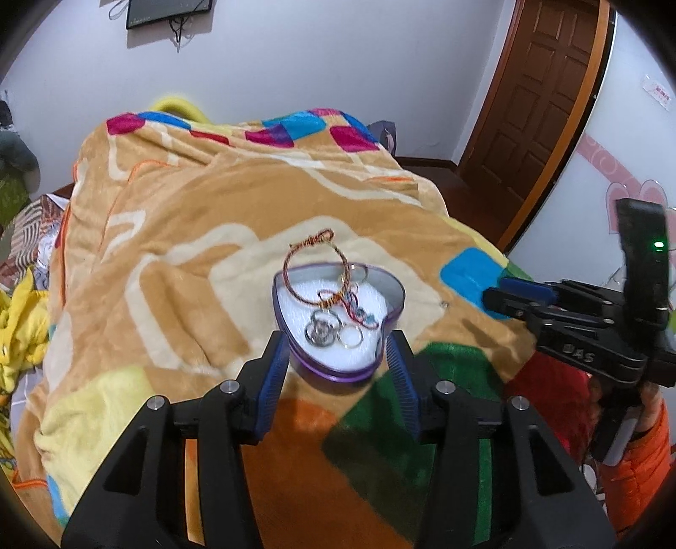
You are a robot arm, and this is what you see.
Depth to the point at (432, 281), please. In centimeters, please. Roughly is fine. Looks like 26 centimeters.
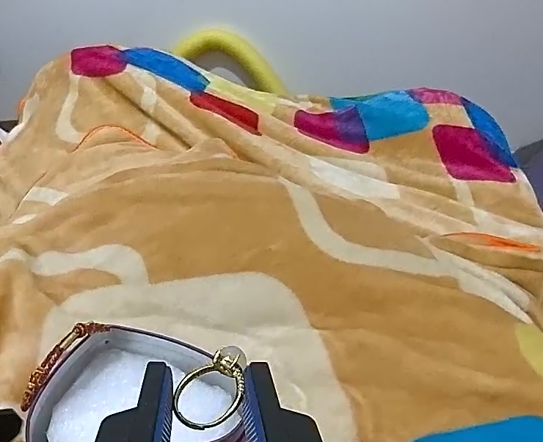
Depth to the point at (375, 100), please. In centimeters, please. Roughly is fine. Looks like 71 centimeters.
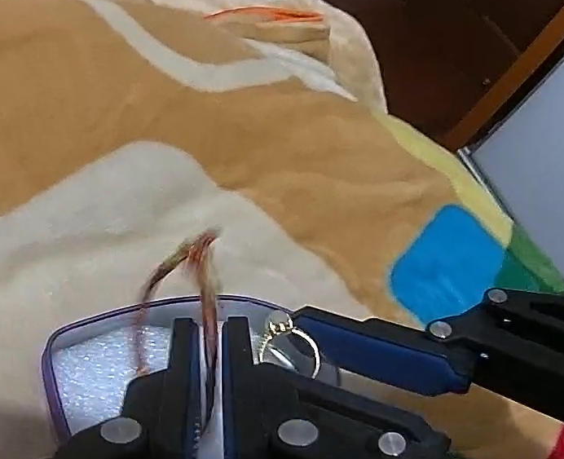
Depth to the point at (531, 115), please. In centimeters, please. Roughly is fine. Looks like 111 centimeters.
